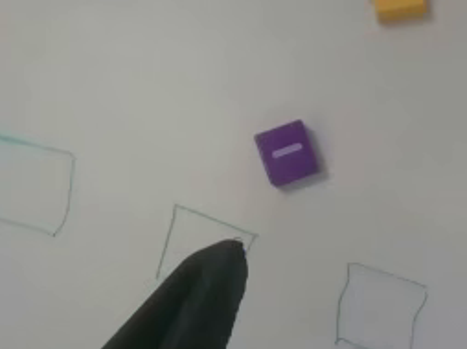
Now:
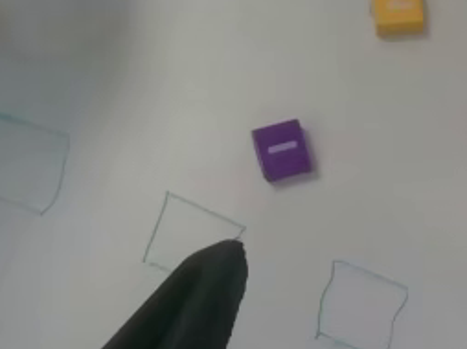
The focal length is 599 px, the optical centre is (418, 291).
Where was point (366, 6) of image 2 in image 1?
out of view
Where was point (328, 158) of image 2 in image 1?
[334, 158]
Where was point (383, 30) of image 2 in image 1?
[384, 16]
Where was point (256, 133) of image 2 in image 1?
[259, 137]
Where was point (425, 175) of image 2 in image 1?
[437, 167]
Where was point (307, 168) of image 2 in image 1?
[315, 169]
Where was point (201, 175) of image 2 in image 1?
[207, 184]
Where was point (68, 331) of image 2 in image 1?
out of view
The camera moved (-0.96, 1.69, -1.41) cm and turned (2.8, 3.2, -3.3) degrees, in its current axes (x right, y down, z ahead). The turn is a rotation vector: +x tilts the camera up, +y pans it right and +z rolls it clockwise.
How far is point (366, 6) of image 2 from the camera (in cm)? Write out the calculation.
Match in image 1: out of view, so can't triangulate
Depth by eye ≈ 38.4 cm
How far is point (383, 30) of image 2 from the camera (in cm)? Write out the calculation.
Match in image 1: (384, 16)
Lens distortion: small
Without the rotation = (384, 16) rotated by (-2.8, -3.2, 3.3) degrees = (366, 47)
Shift in x = 366 - 383 = -17 px
Pixels from centre = 366 - 418 = -52 px
Depth = (focal length · move right - pixels from centre · move ahead) / shift = (599 · (-0.96) - (-52) · (-1.41)) / (-17) = (-575.04 - 73.32) / (-17) = -648.36 / (-17) = 38.1 cm
